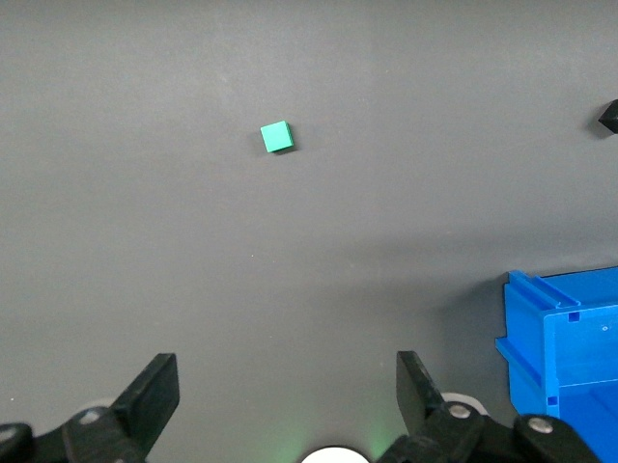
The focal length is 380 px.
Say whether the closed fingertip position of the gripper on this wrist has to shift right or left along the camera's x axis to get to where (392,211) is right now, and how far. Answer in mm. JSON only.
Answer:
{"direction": "right", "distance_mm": 132}

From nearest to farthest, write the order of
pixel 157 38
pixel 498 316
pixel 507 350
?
pixel 157 38, pixel 507 350, pixel 498 316

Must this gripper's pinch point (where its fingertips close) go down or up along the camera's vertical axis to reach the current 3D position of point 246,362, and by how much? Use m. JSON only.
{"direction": "down", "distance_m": 0.153}

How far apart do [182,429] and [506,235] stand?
2.109 feet

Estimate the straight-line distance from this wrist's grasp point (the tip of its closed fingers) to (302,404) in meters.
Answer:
0.54

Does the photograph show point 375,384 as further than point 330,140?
Yes

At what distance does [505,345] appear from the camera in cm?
57.7

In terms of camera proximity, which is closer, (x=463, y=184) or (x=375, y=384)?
(x=463, y=184)

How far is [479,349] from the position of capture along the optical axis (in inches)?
24.15

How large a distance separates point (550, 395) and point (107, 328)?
665mm

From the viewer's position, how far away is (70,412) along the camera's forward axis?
66.7 cm

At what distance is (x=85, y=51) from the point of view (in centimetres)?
53.2

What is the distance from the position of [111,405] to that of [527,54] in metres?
0.62

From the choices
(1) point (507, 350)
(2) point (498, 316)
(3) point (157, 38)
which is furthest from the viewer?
(2) point (498, 316)

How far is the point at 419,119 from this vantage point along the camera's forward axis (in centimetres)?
53.8

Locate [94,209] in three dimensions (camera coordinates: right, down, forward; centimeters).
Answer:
(-34.2, -4.1, 58.3)

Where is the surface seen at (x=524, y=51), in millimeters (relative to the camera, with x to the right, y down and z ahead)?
(297, -257, 517)

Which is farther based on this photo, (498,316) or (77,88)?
(498,316)

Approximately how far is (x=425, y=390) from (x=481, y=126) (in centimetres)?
51.4

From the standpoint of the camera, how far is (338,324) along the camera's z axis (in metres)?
0.61

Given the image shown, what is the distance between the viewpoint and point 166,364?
0.14 m

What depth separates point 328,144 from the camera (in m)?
0.55

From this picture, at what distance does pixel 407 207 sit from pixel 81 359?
605 millimetres

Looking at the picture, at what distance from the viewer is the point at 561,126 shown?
0.54 m

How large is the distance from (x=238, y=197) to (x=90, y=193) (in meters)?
0.23

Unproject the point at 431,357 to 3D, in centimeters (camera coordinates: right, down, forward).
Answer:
(19.8, 20.2, 61.9)

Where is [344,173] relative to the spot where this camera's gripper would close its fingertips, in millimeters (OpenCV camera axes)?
(58, -156, 394)
